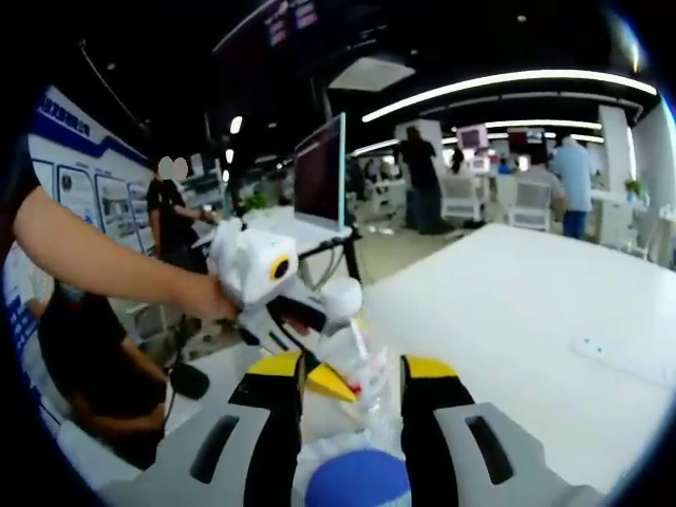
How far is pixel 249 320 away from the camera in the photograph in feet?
0.64

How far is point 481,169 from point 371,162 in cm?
246.0

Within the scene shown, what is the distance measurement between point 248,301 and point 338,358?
9.5 cm

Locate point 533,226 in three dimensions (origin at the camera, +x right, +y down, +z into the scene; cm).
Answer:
(182.8, -30.3, 161.7)

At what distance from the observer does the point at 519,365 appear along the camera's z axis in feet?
0.71

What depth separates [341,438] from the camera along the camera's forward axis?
0.625 feet

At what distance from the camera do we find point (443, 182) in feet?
8.23

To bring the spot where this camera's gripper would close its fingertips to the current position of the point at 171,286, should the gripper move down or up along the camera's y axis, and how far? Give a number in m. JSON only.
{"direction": "up", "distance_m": 0.022}

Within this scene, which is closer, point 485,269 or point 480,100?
point 485,269

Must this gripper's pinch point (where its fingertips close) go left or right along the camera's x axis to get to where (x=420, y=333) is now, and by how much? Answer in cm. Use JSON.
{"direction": "right", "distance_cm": 11.1}

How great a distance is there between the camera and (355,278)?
667 mm

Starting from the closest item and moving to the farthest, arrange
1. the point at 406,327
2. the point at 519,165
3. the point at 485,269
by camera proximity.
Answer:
1. the point at 406,327
2. the point at 485,269
3. the point at 519,165

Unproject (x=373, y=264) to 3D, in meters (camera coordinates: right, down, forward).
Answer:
(0.296, 0.082, 2.546)

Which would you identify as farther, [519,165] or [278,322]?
[519,165]

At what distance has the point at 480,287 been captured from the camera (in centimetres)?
42.4

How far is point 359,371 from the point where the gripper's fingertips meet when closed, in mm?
61

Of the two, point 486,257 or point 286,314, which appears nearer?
point 286,314

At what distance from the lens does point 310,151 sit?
0.55 meters

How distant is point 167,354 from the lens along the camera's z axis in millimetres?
1021

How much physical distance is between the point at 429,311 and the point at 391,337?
0.10m

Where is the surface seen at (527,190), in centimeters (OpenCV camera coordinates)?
(178.8, -66.4, 161.5)

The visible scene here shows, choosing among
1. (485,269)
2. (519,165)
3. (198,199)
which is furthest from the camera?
(198,199)

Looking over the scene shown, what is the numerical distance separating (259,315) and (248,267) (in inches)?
2.08

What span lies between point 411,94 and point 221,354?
473.1 centimetres

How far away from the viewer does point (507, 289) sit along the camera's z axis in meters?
0.39

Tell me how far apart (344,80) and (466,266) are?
3.13 m

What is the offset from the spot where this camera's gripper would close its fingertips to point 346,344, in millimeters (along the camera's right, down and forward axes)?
(-12, 19, 52)
